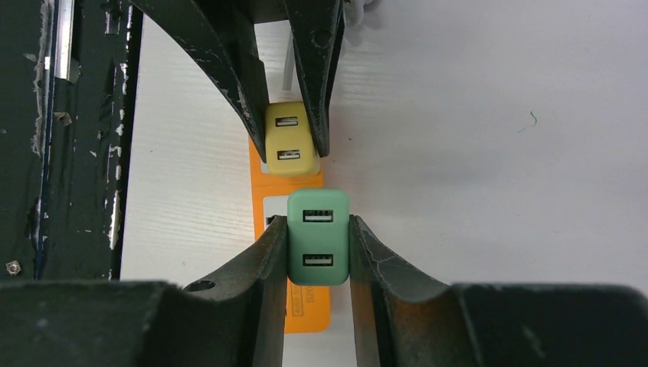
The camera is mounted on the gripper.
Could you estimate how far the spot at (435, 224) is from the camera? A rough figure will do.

25 centimetres

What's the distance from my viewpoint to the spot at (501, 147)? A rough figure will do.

25 centimetres

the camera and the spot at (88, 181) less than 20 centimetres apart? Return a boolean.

False

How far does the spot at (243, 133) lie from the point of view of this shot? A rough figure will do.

26 centimetres

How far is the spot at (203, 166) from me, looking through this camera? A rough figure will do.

26 centimetres

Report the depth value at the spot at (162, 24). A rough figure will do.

12 centimetres

